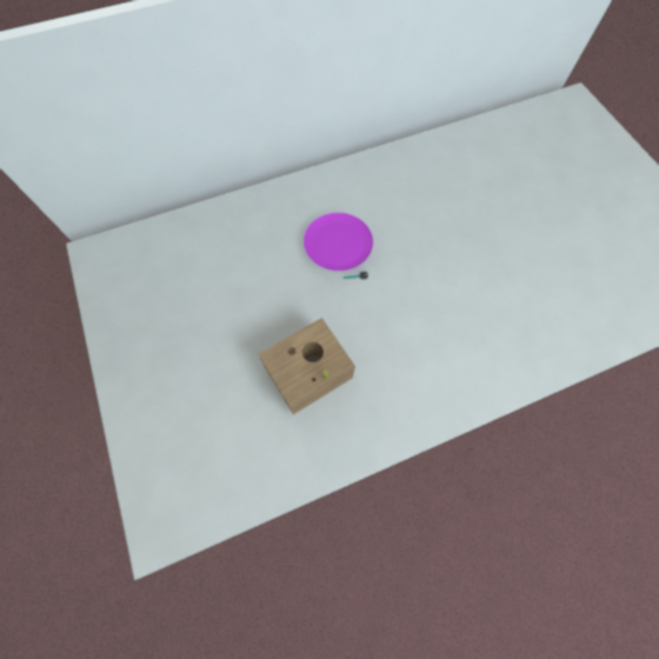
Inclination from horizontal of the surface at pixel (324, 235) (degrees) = 0°
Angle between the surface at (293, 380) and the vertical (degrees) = 90°
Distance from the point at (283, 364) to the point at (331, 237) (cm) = 32.4 cm
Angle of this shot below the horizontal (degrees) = 67°
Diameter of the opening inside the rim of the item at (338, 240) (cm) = 14.4 cm
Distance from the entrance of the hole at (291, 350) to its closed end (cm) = 1.0 cm
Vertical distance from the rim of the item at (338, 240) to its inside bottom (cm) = 0.9 cm
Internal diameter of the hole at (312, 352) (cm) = 3.8 cm
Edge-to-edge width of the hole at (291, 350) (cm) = 1.5 cm
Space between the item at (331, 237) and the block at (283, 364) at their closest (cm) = 13.3 cm
